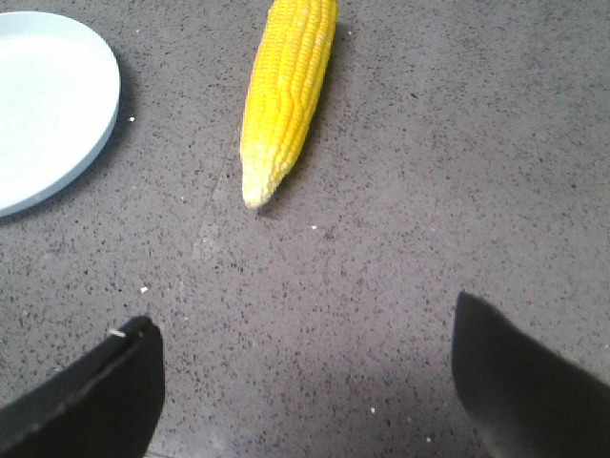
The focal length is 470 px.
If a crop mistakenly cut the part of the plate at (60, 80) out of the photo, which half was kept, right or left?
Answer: right
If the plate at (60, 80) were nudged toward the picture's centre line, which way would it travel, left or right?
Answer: right
